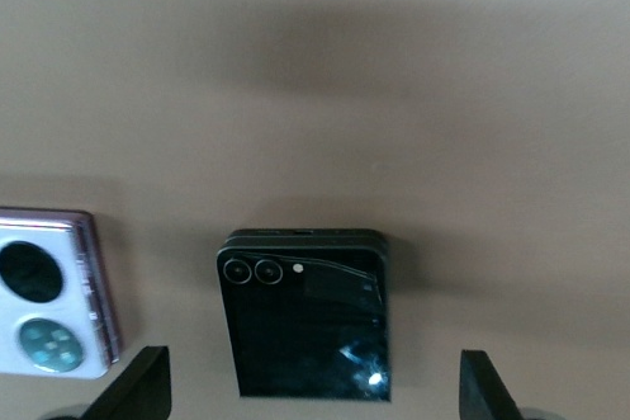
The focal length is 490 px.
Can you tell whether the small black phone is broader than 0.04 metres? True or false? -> true
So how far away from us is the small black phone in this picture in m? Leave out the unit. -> 0.209
